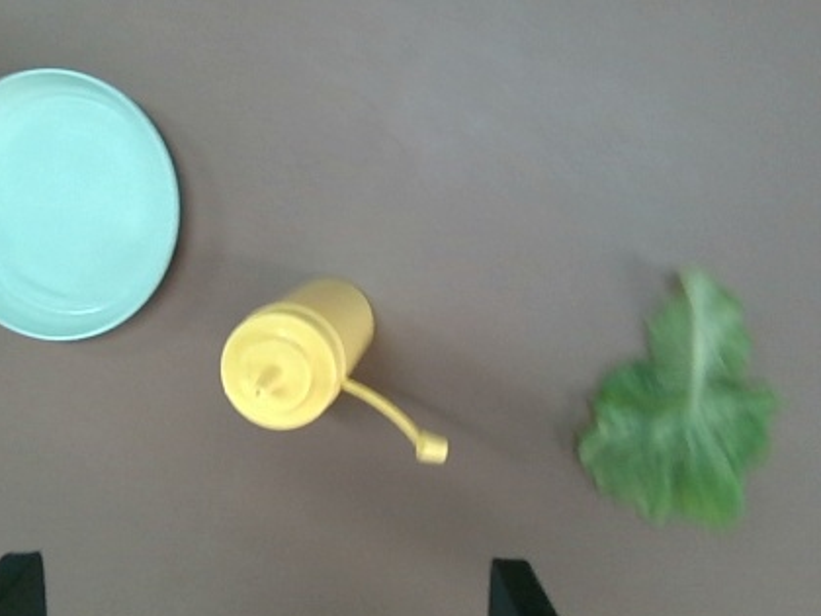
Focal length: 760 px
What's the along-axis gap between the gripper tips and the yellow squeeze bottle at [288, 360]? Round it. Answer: 22 cm ahead.
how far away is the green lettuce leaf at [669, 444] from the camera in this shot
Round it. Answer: Around 50 cm.
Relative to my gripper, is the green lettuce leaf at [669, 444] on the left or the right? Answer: Going by the photo, right.
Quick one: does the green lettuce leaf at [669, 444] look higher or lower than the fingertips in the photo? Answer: The green lettuce leaf at [669, 444] is higher in the photo.
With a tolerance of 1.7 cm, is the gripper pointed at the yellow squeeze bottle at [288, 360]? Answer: yep
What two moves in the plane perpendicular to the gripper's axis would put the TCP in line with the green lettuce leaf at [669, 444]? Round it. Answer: Go 24 cm to the right and 7 cm down.
